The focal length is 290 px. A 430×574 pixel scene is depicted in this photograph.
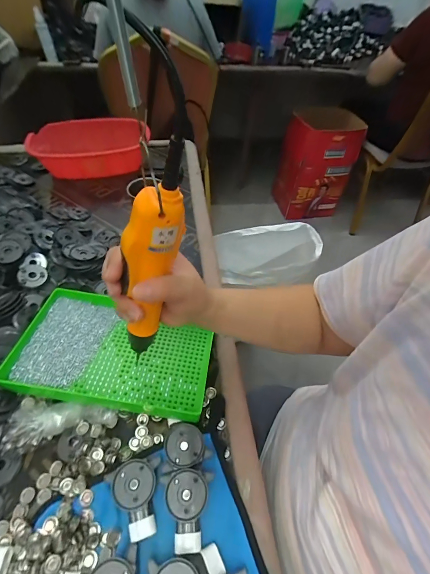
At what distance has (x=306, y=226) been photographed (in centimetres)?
75.3

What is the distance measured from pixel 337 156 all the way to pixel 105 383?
2015mm

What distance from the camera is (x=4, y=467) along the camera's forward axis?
322 mm

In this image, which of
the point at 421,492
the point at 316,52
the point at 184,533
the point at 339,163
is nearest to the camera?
the point at 421,492

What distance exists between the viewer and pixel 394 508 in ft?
0.698

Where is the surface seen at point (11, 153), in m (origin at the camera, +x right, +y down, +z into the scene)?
(-0.542, -0.355, 0.775)

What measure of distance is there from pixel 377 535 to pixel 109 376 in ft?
1.018

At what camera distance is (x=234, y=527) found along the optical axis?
0.954ft

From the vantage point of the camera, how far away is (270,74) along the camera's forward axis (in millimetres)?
1776

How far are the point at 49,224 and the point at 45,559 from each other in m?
0.481

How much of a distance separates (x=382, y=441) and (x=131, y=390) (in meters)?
0.272

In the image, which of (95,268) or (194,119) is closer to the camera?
(95,268)

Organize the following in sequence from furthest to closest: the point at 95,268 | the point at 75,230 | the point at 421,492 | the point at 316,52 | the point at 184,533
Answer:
the point at 316,52 > the point at 75,230 > the point at 95,268 > the point at 184,533 > the point at 421,492

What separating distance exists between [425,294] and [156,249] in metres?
0.203

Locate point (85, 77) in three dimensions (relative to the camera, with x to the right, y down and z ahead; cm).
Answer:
(-46.3, -74.9, 104.0)

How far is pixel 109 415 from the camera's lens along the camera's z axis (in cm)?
35.0

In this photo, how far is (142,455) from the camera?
32.5cm

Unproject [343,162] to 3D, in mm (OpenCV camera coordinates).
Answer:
(848, -822, 1920)

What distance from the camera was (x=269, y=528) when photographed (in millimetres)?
295

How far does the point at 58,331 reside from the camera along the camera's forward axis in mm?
399

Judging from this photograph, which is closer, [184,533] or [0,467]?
[184,533]

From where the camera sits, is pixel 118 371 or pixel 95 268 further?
pixel 95 268

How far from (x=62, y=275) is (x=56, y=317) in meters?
0.090
